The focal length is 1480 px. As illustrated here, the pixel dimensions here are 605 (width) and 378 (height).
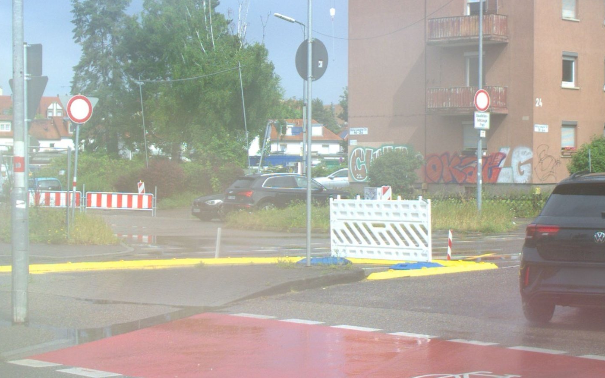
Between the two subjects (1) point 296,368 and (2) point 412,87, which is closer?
(1) point 296,368

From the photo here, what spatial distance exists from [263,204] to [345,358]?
34380 millimetres

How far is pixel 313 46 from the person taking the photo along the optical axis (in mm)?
20573

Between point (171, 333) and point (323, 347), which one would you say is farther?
point (171, 333)

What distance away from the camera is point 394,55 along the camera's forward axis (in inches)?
2488

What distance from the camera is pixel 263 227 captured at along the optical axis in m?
42.4

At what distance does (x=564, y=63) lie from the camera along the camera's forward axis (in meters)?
59.2

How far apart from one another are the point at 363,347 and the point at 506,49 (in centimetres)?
4787

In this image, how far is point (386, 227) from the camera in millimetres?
23654

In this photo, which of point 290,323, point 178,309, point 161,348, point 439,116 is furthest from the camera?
point 439,116

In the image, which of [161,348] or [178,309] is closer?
[161,348]

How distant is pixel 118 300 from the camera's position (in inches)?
677

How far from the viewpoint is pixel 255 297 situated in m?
17.0

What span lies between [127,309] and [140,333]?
2.48m

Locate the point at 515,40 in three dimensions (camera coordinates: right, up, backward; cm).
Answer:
(843, 583, -5881)

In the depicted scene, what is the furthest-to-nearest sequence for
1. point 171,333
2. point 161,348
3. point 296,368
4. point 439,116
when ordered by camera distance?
point 439,116 → point 171,333 → point 161,348 → point 296,368

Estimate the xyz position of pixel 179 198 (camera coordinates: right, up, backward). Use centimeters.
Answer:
(-554, -41, -6634)

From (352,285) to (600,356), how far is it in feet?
22.3

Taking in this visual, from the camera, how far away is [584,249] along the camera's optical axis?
13903 mm

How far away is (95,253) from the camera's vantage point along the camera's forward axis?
87.5ft

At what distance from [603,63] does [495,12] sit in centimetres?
520

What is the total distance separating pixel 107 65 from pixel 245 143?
41.0 metres

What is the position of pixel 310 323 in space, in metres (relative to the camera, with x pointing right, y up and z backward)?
(0.07, -1.34, -14.77)
